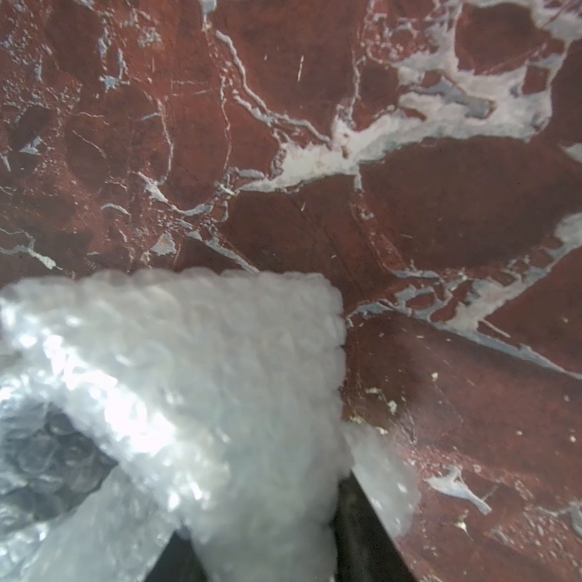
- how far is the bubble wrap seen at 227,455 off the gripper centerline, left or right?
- 1.0 centimeters left
